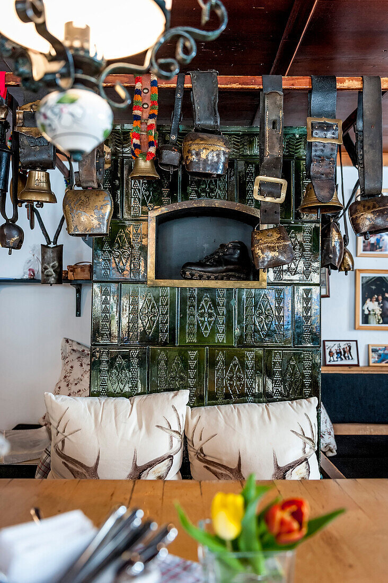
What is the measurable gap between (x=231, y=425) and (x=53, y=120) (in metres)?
1.55

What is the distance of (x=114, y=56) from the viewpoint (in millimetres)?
1267

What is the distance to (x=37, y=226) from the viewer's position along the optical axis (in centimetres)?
374

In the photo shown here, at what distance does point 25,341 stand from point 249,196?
2.32 metres

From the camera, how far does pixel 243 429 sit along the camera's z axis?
2.04 metres

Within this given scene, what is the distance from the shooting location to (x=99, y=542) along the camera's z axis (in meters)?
0.75

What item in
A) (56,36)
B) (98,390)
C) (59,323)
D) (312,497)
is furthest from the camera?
(59,323)

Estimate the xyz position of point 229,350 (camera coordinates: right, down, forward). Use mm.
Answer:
(190, 315, 2398)

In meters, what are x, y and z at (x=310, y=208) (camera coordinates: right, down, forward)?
(0.58, -0.41, 2.21)

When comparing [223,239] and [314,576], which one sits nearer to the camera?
[314,576]

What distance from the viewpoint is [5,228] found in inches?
95.7

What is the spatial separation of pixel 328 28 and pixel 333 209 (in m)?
0.85

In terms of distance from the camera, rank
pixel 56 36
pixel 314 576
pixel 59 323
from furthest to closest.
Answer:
pixel 59 323 → pixel 56 36 → pixel 314 576

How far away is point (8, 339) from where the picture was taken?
12.1 ft

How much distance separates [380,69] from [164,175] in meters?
1.39

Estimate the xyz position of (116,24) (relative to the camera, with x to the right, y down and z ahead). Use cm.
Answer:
(-20, -70, 117)

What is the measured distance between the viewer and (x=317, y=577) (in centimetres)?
93

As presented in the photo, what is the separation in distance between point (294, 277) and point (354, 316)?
5.40 feet

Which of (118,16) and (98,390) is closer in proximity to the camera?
(118,16)

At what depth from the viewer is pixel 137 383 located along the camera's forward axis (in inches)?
93.3

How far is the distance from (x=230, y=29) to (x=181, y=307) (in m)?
1.39

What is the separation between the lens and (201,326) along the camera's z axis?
7.88ft

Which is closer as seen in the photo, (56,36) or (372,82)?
(56,36)
